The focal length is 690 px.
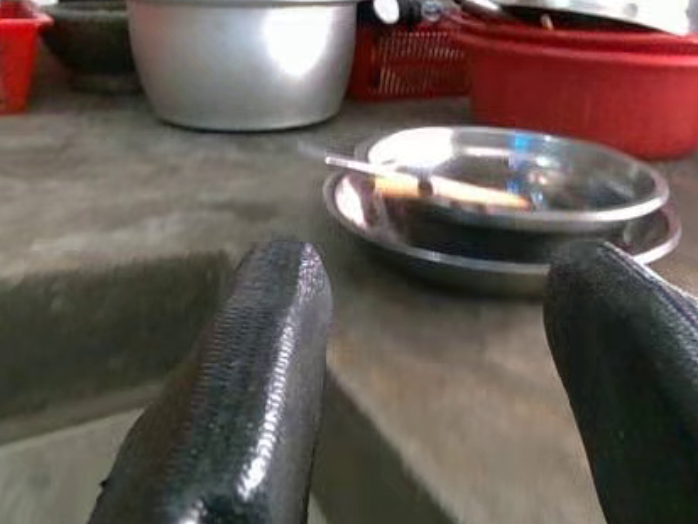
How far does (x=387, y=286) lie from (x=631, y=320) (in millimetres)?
265

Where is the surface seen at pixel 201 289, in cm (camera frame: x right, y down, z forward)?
(-8.0, 1.5, 38.4)

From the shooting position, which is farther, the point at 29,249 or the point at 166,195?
the point at 166,195

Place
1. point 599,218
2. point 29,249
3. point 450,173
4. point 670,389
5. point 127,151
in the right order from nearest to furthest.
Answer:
point 670,389 < point 599,218 < point 29,249 < point 450,173 < point 127,151

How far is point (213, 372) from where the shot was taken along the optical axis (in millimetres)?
67

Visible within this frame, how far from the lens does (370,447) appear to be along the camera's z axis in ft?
0.807

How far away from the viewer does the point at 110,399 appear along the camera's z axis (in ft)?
1.271

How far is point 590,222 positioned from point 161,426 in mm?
268

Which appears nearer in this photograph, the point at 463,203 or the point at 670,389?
the point at 670,389

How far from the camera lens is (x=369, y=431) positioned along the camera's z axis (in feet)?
0.806

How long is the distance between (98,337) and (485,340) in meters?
0.202

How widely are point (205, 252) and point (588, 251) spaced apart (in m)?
0.304

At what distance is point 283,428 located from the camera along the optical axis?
0.210 ft

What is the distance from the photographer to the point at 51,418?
0.376 metres

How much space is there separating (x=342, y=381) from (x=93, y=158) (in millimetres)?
343

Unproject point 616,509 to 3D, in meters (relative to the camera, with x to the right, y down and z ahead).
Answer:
(0.030, 0.028, 0.078)

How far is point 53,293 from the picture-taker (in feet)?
1.136

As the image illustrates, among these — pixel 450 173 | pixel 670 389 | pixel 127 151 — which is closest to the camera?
pixel 670 389

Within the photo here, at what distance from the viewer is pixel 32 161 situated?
0.509 meters

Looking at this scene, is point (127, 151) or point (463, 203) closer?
point (463, 203)

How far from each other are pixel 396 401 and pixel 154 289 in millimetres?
169

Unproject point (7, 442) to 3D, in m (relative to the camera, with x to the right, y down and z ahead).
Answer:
(-0.175, 0.092, 0.371)

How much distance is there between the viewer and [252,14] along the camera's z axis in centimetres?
53.7
